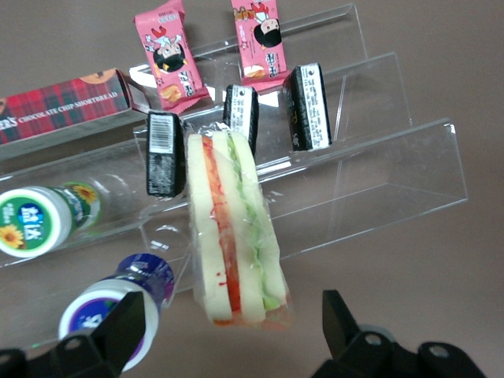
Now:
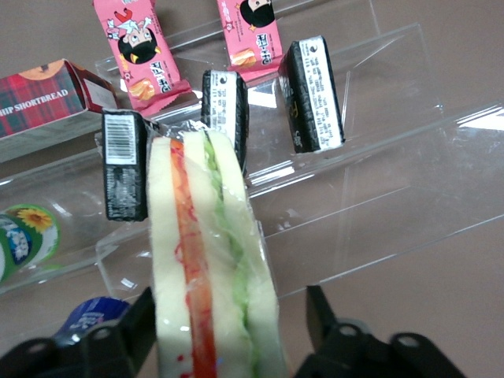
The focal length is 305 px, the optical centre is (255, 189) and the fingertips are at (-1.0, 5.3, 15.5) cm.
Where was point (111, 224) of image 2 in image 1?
[141, 201]
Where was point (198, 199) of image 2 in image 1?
[224, 179]
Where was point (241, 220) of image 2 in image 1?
[254, 195]
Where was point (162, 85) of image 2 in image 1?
[187, 90]
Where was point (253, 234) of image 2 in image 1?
[262, 205]
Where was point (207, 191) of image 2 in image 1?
[230, 174]
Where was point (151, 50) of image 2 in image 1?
[180, 61]
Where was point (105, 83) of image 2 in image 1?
[138, 85]
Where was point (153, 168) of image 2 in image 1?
[190, 157]
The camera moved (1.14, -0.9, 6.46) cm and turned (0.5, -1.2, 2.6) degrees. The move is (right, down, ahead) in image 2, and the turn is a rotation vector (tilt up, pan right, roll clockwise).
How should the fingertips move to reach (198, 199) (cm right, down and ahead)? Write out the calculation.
Match in image 1: (224, 179)
Lens distortion: small
With the camera's turn undone = (224, 179) rotated by (-0.5, 1.2, -2.6) degrees = (230, 183)
Parallax in x = 230 − 198 = 32 px
Pixels from centre = 230 − 255 = -25 px
Depth = (focal length × move right − pixels from centre × move ahead) / parallax = (305 × 1.14 − (-25) × 6.46) / 32 = (347.7 − (-161.5)) / 32 = 509.2 / 32 = 15.9 cm
Right of the camera = (x − centre x) × depth / focal length = (198 − 255) × 15.9 / 305 = -3.0 cm
Down from the camera = (y − centre y) × depth / focal length = (199 − 189) × 15.9 / 305 = 0.5 cm
From the fingertips = (right, down, depth) − fingertips = (-3.0, 0.5, 15.9) − (-1.0, 5.3, 15.5) = (-2.0, -4.8, 0.4) cm
Is that point where the fingertips would close? no
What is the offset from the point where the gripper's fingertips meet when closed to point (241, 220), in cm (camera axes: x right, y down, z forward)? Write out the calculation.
Match in image 1: (254, 195)
Lens distortion: small
With the camera's turn undone = (254, 195) rotated by (-0.5, 1.2, -2.6) degrees = (261, 198)
Parallax in y = 198 − 220 = -22 px
Pixels from centre = 198 − 189 = 9 px
Depth = (focal length × move down − pixels from centre × move ahead) / parallax = (305 × (-0.9) − 9 × 6.46) / (-22) = (-274.5 − 58.14) / (-22) = -332.64 / (-22) = 15.1 cm
Right of the camera = (x − centre x) × depth / focal length = (241 − 255) × 15.1 / 305 = -0.7 cm
Down from the camera = (y − centre y) × depth / focal length = (220 − 189) × 15.1 / 305 = 1.5 cm
From the fingertips = (right, down, depth) − fingertips = (-0.7, 1.5, 15.1) − (-1.0, 5.3, 15.5) = (0.3, -3.8, -0.4) cm
Is that point where the fingertips would close? no
